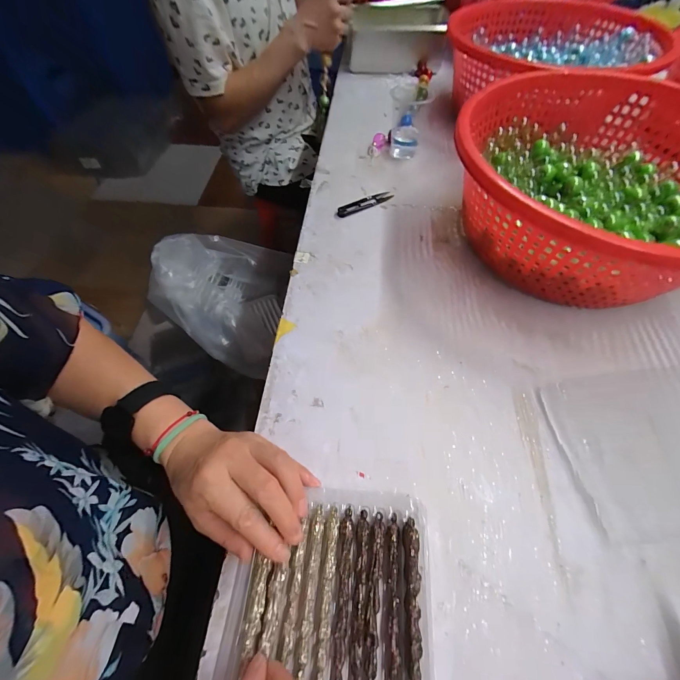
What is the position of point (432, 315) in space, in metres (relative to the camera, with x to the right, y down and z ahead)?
(0.116, -0.030, 0.375)

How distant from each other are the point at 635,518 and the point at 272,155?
945 mm

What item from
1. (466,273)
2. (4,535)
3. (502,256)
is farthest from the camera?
(466,273)

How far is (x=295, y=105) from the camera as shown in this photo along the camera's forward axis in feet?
2.54

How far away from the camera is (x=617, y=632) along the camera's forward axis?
22.7 centimetres

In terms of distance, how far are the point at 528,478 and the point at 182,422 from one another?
339 millimetres

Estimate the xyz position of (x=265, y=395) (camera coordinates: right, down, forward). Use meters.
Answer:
(-0.080, 0.060, 0.327)

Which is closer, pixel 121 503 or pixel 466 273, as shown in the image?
pixel 121 503

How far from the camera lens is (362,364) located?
352 millimetres

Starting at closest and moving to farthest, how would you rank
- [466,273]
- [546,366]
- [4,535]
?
[4,535] → [546,366] → [466,273]

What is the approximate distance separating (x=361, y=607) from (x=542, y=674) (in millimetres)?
135

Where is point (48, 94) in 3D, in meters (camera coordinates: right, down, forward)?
(-1.303, -1.100, 1.348)

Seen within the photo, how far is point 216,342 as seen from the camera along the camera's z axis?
70.3 centimetres

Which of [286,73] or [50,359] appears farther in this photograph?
[286,73]

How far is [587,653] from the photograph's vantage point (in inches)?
8.71

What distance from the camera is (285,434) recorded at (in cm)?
30.6

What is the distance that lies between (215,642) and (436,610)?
17.1 cm

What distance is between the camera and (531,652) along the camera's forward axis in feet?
0.73

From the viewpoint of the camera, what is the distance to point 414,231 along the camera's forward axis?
45.2 cm

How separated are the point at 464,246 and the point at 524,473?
1.007 ft

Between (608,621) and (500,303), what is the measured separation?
0.31 meters

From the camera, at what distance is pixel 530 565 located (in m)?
0.25
